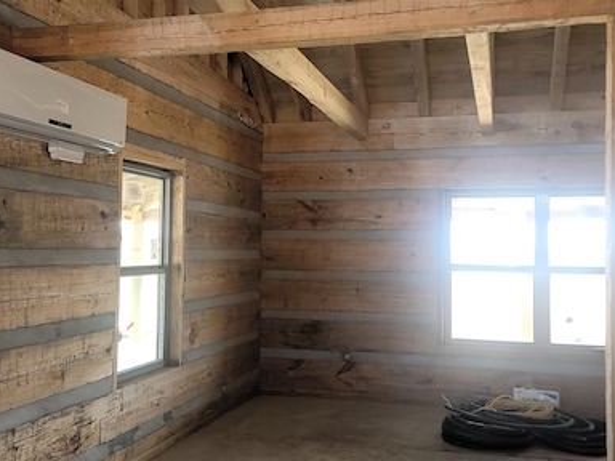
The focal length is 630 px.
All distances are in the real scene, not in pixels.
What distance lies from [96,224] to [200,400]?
5.59 feet

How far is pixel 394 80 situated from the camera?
202 inches

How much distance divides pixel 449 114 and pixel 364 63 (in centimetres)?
83

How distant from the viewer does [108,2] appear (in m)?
3.46

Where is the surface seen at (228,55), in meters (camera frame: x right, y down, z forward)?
(-0.62, -1.36, 4.91)

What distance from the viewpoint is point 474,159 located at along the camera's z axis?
5.11m

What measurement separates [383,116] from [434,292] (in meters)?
1.53

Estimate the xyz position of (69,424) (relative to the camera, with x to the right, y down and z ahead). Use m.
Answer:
(-1.16, 0.95, 3.08)

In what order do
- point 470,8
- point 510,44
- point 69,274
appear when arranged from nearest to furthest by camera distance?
point 470,8 → point 69,274 → point 510,44

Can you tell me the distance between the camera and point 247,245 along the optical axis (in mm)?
5224

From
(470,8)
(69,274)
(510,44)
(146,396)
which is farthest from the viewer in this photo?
(510,44)

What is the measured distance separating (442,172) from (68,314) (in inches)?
127

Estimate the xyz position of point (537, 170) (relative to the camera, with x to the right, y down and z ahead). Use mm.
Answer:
(1808, -473, 4986)

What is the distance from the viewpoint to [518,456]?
3.97 m

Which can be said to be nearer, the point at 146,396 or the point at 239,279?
the point at 146,396

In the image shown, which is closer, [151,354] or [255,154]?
[151,354]

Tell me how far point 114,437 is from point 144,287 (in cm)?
92

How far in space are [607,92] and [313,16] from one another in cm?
106

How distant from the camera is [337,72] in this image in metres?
5.14

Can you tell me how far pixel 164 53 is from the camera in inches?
101

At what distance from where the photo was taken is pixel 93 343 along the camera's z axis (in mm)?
3248

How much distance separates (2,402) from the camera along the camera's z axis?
8.68 ft

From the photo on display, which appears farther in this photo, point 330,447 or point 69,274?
point 330,447
